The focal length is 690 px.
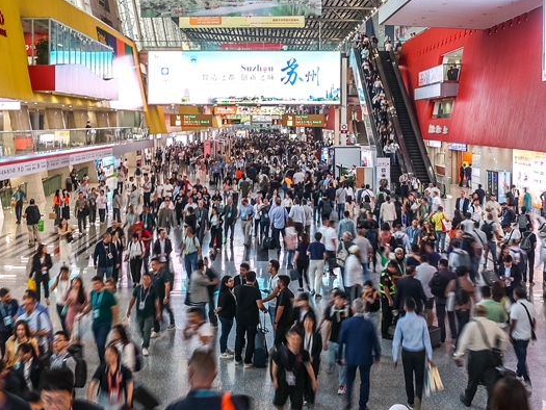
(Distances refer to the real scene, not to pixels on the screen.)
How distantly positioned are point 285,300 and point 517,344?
2.50 meters

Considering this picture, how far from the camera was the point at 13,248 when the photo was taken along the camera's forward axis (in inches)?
731

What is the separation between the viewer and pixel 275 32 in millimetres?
48437

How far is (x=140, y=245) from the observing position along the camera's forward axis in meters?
12.6

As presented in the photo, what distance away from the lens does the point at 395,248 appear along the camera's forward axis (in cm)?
1144

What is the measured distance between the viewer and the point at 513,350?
30.1 feet

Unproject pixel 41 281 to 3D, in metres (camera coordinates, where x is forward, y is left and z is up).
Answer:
(10.20, 3.49, -1.14)

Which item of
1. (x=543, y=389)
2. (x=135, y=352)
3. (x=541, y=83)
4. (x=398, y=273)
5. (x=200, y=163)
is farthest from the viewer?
(x=200, y=163)

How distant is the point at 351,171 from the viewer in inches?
985

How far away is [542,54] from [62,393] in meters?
19.3

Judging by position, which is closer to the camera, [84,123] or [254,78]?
[254,78]

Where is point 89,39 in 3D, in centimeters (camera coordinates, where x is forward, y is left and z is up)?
(2967, 814, 737)

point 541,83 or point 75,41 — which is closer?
point 541,83

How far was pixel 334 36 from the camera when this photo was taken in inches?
3065

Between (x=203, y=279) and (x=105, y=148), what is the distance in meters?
19.7

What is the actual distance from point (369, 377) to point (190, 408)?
4.36 metres

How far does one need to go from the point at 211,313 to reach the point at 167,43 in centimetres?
5973

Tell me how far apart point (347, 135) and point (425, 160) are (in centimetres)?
752

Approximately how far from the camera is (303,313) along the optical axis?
734cm

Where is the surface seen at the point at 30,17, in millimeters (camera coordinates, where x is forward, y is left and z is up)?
(23566, 8611, 6668)

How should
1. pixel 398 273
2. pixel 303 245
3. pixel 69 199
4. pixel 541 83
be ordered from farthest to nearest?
1. pixel 69 199
2. pixel 541 83
3. pixel 303 245
4. pixel 398 273

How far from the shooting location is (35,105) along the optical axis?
26356 mm

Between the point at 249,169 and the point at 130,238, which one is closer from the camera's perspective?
the point at 130,238
